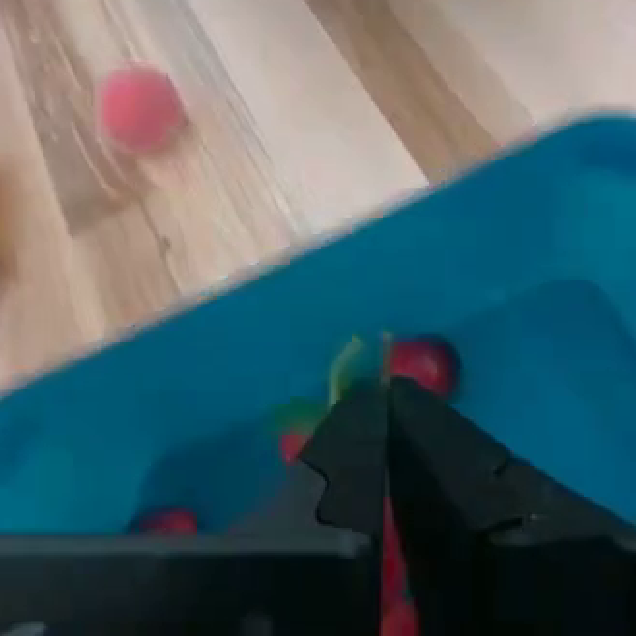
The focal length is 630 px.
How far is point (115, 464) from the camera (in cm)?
19.1
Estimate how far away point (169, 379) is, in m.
0.171
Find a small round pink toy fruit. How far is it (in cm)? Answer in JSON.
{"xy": [138, 101], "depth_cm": 24.3}
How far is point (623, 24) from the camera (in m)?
0.232
